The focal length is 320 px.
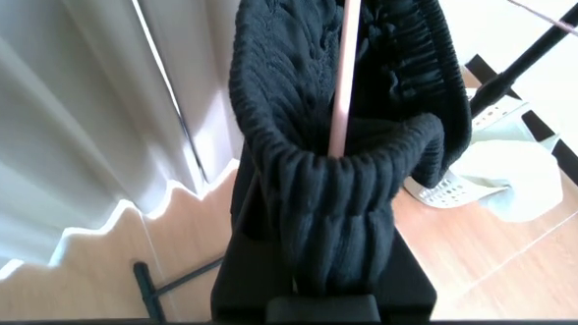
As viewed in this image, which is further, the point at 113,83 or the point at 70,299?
the point at 70,299

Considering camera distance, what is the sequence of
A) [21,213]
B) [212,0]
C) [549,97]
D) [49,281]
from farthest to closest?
[549,97]
[49,281]
[21,213]
[212,0]

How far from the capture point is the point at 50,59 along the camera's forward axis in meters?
0.542

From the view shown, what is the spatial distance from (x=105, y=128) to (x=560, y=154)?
1742 millimetres

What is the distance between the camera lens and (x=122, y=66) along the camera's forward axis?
0.639 metres

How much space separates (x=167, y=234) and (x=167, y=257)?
0.281 ft

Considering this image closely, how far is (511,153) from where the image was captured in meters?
1.031

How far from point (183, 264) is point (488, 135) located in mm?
1232

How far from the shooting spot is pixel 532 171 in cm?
98.5

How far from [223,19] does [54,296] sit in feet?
3.463

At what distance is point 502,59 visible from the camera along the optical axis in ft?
4.888

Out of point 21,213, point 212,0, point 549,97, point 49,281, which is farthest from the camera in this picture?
point 549,97

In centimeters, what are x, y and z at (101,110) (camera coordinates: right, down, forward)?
(-42.0, -11.7, 70.2)

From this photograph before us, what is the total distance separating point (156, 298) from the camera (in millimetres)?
1061

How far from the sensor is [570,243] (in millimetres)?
1280

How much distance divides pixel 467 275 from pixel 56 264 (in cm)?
146.0

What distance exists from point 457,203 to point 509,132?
31.5 cm

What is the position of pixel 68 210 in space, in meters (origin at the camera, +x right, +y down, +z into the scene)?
(-0.679, 0.148, 0.964)

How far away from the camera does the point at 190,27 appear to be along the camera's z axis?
2.126 feet

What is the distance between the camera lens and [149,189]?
1.089 metres

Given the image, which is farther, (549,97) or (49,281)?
(549,97)

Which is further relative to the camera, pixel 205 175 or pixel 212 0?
pixel 205 175

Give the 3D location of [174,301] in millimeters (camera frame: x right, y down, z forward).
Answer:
(-385, 469, 1068)
